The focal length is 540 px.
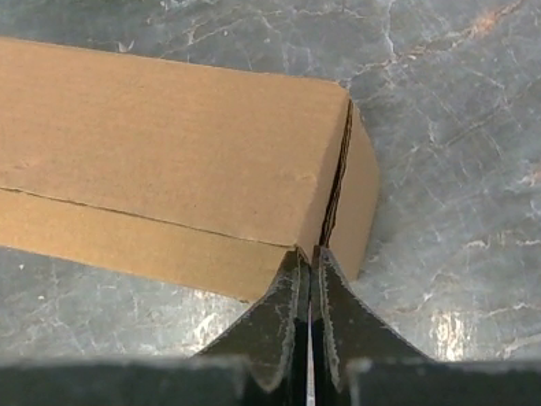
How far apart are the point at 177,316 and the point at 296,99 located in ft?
0.734

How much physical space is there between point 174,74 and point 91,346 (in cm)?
24.6

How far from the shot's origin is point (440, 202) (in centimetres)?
32.1

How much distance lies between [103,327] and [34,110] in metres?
0.222

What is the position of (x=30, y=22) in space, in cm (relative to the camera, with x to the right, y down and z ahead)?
(-17.5, -13.2, 40.6)

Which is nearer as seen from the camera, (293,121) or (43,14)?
(293,121)

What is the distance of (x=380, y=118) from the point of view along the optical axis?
337mm

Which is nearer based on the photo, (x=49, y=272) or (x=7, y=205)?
(x=7, y=205)

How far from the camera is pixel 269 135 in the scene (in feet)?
0.508

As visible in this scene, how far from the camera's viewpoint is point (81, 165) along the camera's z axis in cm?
15.5

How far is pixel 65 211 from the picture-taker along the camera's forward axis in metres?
0.152

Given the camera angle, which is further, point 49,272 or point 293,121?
point 49,272

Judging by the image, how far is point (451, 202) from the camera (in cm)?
31.9

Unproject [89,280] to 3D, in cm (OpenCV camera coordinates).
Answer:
(-11.9, 5.1, 36.5)

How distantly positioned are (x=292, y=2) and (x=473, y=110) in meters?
0.141

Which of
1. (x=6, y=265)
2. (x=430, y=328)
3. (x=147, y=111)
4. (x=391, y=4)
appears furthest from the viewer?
(x=6, y=265)

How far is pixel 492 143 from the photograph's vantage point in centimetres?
31.9

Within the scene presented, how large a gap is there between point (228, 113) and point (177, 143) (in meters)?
0.018

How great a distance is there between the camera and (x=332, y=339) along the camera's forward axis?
86 millimetres

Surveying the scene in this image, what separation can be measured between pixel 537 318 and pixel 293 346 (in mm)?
266

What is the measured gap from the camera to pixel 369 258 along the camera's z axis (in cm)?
32.6

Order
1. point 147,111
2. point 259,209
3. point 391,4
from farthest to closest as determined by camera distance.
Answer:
point 391,4
point 147,111
point 259,209

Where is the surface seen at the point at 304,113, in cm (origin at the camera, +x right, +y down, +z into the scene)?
(1.0, -2.7, 15.8)
